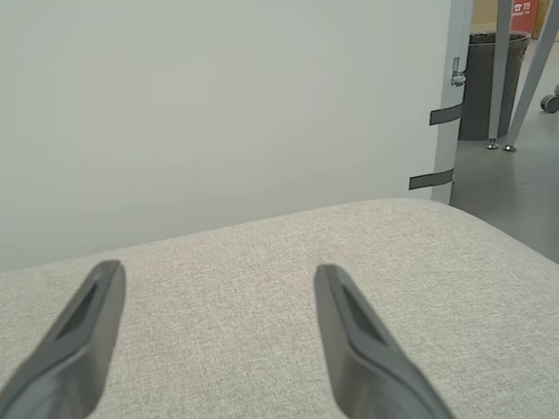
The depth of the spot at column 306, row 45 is 0.560m.
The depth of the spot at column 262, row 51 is 0.550m.
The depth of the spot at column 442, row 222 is 0.447m.
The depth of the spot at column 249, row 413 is 0.247m.
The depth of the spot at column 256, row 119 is 0.580m.
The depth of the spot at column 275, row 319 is 0.317m.
